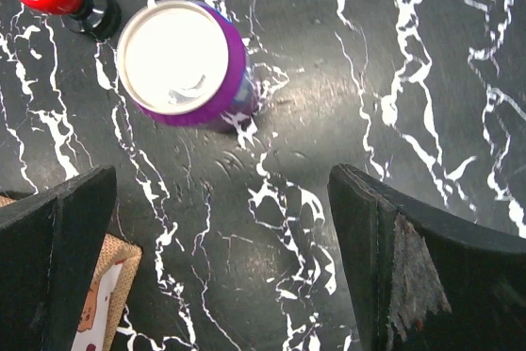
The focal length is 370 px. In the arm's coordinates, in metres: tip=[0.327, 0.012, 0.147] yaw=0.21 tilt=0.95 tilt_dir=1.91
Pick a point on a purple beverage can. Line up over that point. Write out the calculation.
Purple beverage can: at (184, 68)
Where the gripper would land: (259, 162)
Error right in the image ~ -0.022 m
Error up in the image ~ 0.047 m
Image right, in the arm's axes = (cos(yaw), sin(yaw)) = (cos(0.21), sin(0.21)) = (0.978, 0.208)
Image up, in the arm's axes = (-sin(yaw), cos(yaw)) = (-0.208, 0.978)
Move = error right * image right + error up * image up = -0.022 * (0.978, 0.208) + 0.047 * (-0.208, 0.978) = (-0.031, 0.041) m
New position = tip + move = (0.327, 0.012) + (-0.031, 0.041) = (0.296, 0.053) m
Length of the move = sqrt((-0.031)**2 + 0.041**2) = 0.051 m
Lined up before the move (within 0.02 m)? 0.051 >= 0.02, so no
